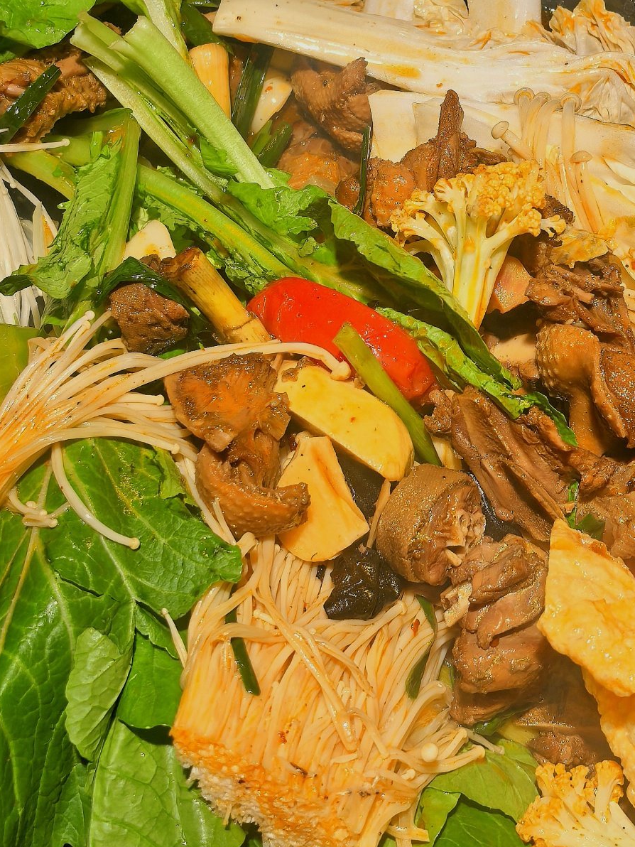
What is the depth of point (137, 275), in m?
0.466
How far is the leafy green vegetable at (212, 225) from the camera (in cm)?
48.0
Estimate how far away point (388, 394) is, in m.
0.503
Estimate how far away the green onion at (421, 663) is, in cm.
47.9
